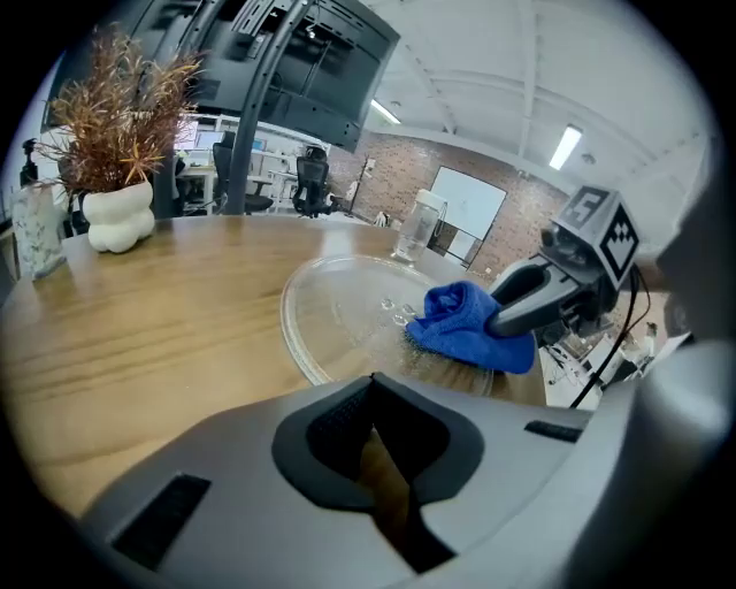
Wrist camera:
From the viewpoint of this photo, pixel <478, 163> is 2.67 metres away.
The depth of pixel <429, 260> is 0.49 metres.
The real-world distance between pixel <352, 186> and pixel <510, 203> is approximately 3.52 metres.
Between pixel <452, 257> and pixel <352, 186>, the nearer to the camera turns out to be pixel <452, 257>.
